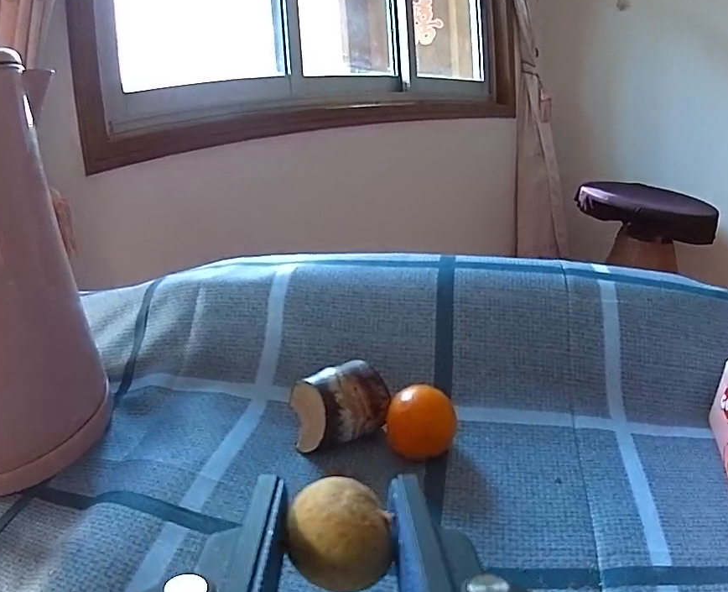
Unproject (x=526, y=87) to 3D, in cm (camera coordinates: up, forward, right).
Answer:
(95.5, 211.5, 73.3)

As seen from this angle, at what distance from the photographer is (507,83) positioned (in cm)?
210.1

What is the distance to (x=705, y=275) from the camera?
82.14 inches

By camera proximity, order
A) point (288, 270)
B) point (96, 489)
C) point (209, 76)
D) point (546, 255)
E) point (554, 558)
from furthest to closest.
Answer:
point (546, 255), point (209, 76), point (288, 270), point (96, 489), point (554, 558)

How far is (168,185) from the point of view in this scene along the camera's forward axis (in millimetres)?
1051

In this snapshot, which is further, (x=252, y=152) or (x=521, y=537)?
(x=252, y=152)

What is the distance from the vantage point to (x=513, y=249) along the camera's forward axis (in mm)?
2390

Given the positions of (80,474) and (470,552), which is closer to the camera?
(470,552)

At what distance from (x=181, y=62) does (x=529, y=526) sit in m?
1.233

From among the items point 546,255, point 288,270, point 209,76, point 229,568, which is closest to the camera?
point 229,568

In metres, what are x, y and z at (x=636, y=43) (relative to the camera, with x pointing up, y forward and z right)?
(1.216, 1.951, 1.267)

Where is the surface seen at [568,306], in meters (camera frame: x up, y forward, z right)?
(-0.004, 0.297, 0.125)

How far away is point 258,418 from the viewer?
0.905ft

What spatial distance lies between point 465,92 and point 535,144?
1.408 feet

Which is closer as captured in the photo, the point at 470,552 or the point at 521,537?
the point at 470,552

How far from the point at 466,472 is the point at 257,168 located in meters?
1.116

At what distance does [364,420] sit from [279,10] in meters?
1.329

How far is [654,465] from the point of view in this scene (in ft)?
0.743

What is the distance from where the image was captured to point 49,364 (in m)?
0.237

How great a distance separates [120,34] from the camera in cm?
95.0

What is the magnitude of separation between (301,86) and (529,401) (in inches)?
50.56

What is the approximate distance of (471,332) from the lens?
0.299 meters

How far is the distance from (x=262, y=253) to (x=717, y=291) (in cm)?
112.7
